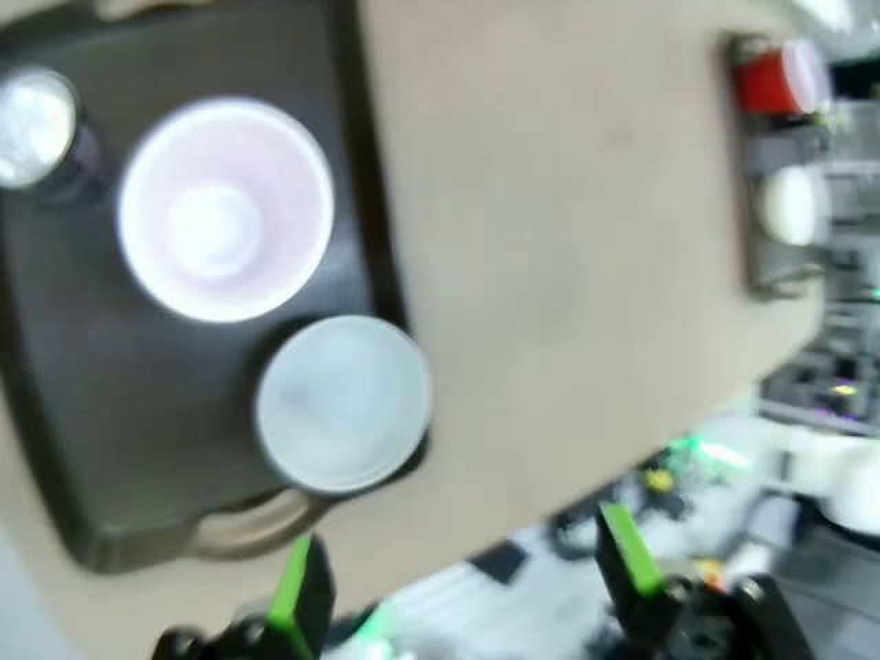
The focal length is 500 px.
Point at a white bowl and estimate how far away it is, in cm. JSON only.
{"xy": [344, 395], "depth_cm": 36.4}
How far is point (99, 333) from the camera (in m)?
0.278
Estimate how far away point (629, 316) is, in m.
0.517
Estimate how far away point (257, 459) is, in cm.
35.0
